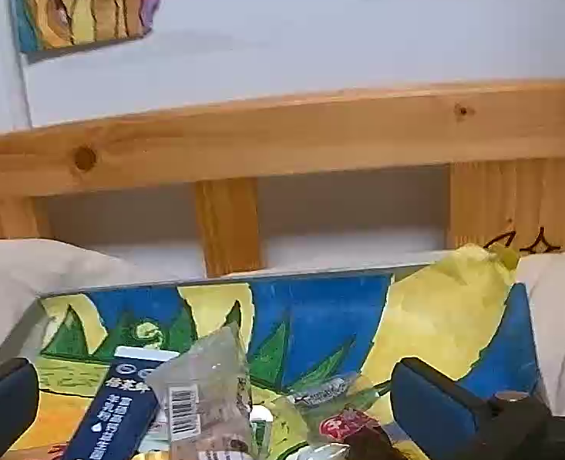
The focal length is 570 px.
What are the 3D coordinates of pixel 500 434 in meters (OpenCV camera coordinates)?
(0.034, 0.031, 0.080)

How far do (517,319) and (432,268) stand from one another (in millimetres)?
78

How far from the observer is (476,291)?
0.354 m

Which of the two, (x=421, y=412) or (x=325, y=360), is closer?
(x=421, y=412)

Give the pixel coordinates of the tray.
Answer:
[317, 311]

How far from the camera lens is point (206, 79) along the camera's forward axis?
46.5 centimetres

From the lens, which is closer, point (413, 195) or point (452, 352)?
point (452, 352)

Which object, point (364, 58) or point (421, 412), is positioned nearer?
point (421, 412)

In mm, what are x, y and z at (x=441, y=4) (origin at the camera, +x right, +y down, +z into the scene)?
(130, -178, 424)

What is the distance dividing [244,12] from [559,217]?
0.963 feet

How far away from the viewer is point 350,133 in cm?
39.7

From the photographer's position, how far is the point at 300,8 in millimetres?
438

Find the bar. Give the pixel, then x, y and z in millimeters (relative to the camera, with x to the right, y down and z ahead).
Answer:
(213, 434), at (-29, 90, 241)

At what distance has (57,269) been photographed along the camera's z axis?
43.7 centimetres

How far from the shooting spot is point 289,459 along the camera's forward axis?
30.2 centimetres

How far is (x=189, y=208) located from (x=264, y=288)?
0.092m

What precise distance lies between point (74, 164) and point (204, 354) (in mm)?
220

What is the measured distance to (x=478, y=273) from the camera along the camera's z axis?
35.7 cm

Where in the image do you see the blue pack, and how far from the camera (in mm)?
(109, 438), 295 mm

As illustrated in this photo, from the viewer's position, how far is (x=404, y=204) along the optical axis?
0.428 metres
